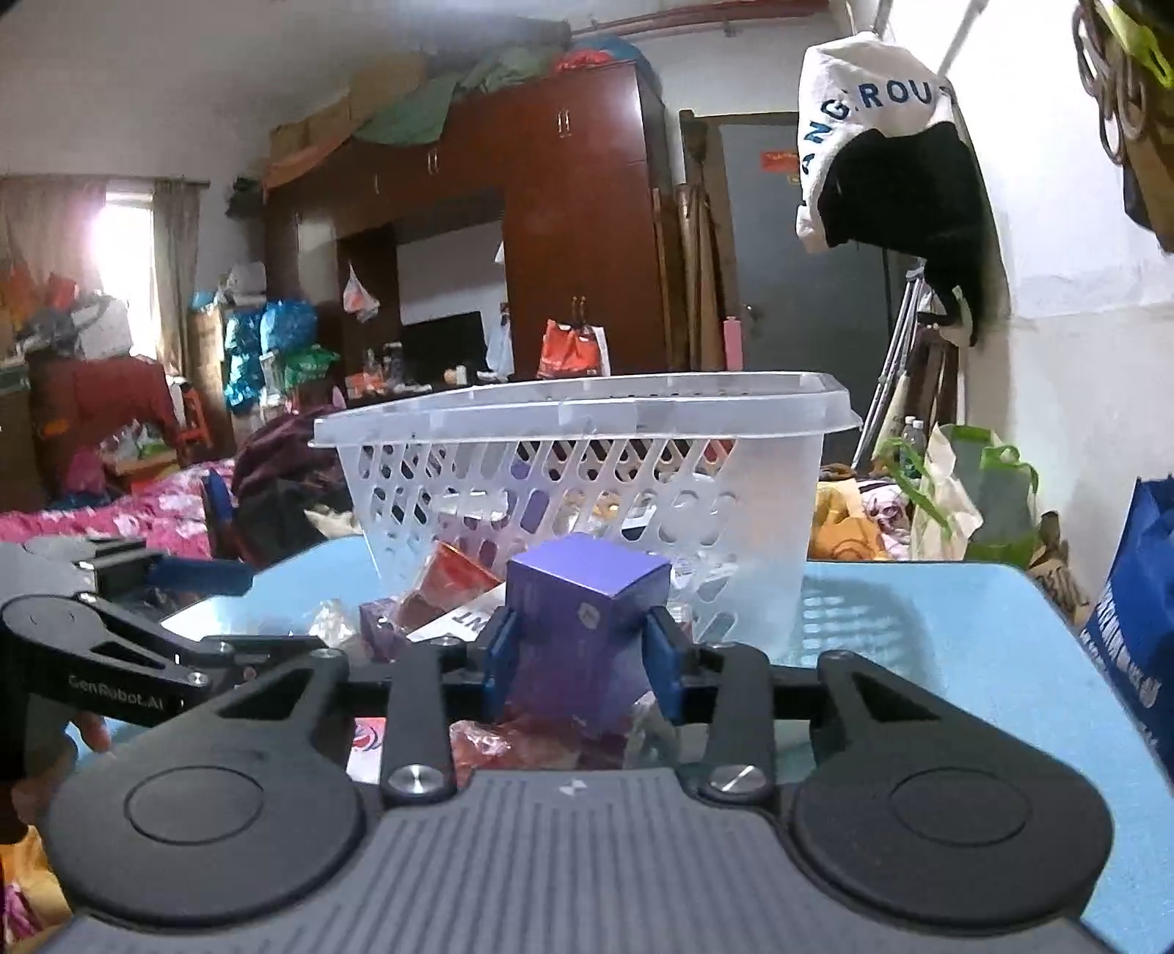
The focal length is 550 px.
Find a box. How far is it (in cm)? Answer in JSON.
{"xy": [580, 594], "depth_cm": 12.9}
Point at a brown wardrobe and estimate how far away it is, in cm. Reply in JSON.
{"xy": [564, 157], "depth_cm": 229.0}
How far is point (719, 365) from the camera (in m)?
2.659
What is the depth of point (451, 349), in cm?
307.1
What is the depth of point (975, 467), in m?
0.644
